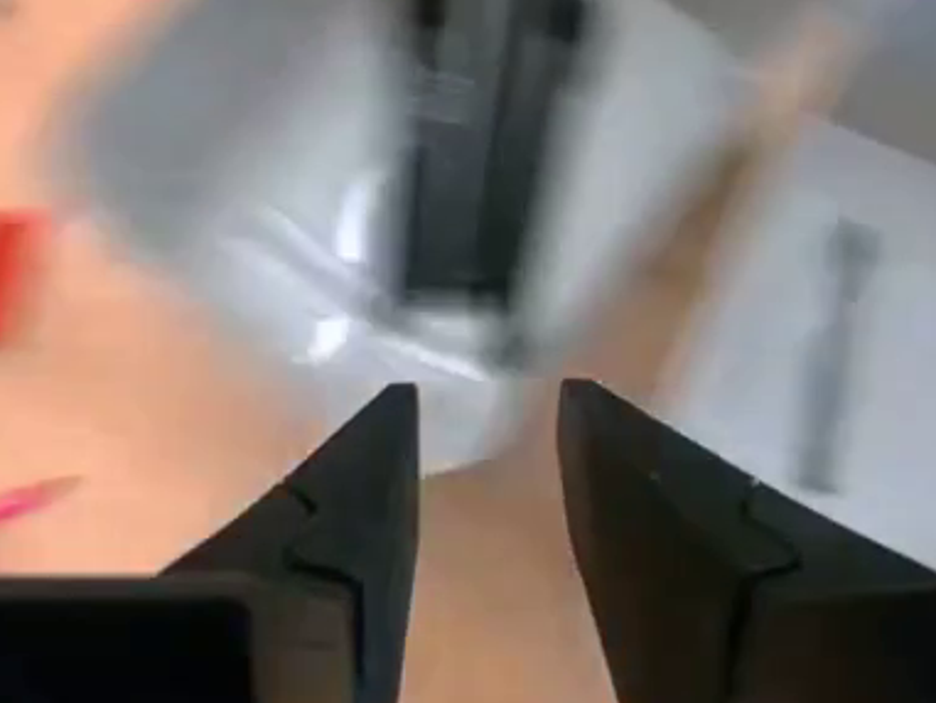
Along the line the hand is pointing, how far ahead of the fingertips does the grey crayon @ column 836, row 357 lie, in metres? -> 0.141
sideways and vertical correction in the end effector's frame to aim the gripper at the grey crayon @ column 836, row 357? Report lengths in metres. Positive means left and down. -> [-0.131, 0.061]
